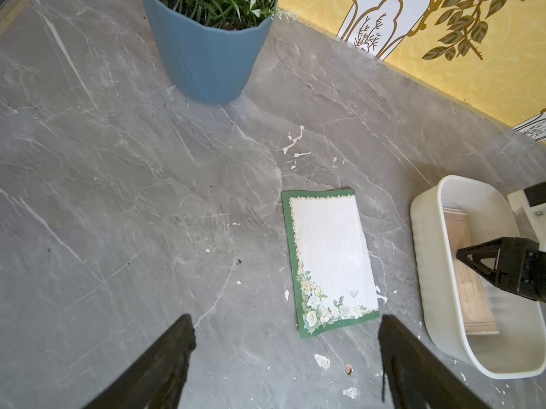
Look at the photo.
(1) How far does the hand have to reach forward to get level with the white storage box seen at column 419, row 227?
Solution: about 230 mm
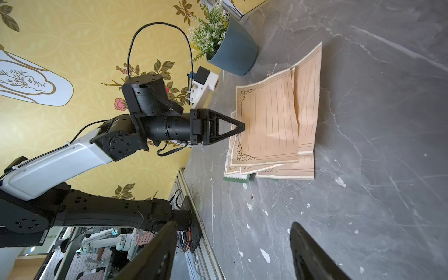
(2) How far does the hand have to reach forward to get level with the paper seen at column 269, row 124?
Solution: about 248 mm
